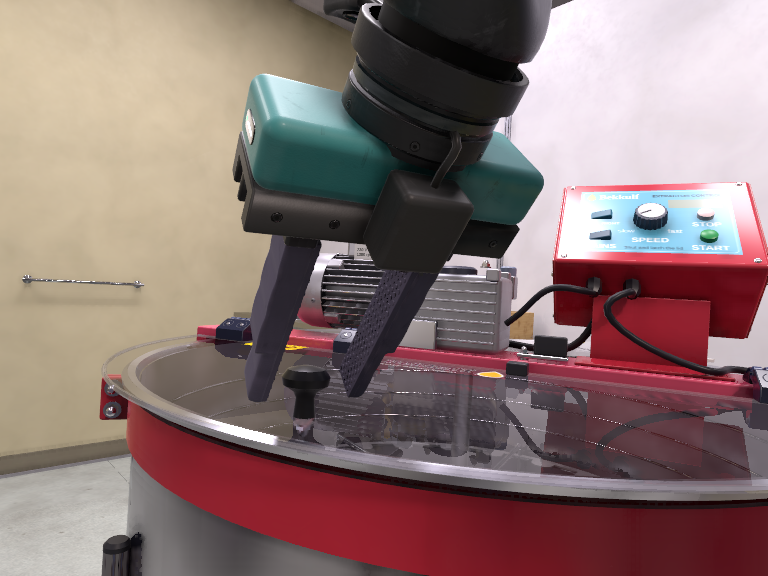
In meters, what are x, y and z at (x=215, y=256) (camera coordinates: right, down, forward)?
(-1.183, -0.221, 3.512)

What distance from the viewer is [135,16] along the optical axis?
122.32 inches

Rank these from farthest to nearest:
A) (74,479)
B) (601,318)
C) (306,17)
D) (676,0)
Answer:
(306,17) > (74,479) > (676,0) > (601,318)

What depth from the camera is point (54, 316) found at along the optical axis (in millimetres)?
2878

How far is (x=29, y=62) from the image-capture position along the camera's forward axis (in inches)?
108.45

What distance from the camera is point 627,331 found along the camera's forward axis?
21.02 inches

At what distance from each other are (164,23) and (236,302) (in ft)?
6.192

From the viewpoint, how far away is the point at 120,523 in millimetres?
2276

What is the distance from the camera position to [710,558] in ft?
0.858

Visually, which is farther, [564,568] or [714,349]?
[714,349]

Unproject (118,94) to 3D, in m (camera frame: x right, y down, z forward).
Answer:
(-1.624, -1.183, 3.059)

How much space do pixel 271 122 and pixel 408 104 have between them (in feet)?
0.158

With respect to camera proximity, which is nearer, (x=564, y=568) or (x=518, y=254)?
(x=564, y=568)

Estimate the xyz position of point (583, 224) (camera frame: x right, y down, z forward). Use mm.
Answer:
(248, -79, 621)

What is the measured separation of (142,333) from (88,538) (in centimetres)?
135.5

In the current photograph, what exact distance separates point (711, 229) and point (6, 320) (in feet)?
10.705

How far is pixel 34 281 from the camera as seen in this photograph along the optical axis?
2807 mm

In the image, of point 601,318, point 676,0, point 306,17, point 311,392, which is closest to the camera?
point 311,392

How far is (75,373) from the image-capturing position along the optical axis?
2.960 metres

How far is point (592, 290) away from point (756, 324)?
5.627ft

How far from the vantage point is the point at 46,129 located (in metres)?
2.819

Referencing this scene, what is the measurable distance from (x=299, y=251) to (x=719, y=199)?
22.77 inches

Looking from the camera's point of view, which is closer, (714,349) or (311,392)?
(311,392)
